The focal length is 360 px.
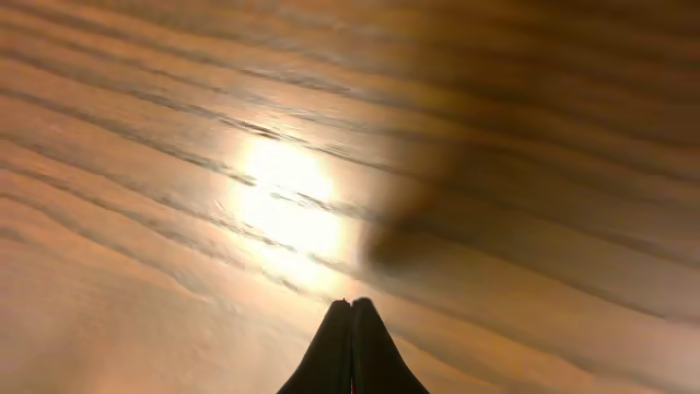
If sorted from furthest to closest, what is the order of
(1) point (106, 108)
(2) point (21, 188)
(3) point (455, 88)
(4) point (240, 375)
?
(4) point (240, 375) > (2) point (21, 188) > (1) point (106, 108) > (3) point (455, 88)

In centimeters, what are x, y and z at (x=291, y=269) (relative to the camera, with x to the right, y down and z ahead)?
(-1.8, 2.4, 11.3)

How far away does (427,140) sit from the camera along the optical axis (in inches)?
3.33

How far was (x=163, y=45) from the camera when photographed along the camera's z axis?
88 mm

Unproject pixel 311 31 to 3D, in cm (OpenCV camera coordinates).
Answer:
(-0.8, -3.7, 7.9)

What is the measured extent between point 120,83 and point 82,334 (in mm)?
127

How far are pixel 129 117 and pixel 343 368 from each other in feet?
0.291

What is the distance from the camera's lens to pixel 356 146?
3.51 inches

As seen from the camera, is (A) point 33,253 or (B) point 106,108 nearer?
(B) point 106,108

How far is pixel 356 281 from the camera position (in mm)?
110

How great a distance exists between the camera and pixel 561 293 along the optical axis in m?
0.096

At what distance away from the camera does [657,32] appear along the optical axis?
6.6 centimetres

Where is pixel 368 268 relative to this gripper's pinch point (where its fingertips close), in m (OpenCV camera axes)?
(0.007, -0.013, 0.012)

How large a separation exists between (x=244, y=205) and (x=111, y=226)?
5.5cm

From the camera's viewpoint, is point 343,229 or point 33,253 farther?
point 33,253

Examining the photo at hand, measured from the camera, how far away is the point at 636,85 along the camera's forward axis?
0.070 m

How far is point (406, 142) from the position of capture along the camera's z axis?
86mm

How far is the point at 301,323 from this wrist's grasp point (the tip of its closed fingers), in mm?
34

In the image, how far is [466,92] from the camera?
0.256ft

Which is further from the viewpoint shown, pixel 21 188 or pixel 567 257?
pixel 21 188

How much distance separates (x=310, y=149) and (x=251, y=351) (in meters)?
0.090

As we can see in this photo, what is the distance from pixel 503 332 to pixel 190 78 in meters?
0.114

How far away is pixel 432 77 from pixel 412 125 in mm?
12

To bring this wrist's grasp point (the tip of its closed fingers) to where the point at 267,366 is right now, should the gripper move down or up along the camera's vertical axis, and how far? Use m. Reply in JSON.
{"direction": "down", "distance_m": 0.033}

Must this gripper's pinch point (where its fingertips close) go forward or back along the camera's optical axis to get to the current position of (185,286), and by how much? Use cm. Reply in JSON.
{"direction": "forward", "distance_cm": 3.3}

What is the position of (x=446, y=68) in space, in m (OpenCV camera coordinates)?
(0.022, -0.027, 0.076)

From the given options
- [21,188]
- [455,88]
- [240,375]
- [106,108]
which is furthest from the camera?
[240,375]
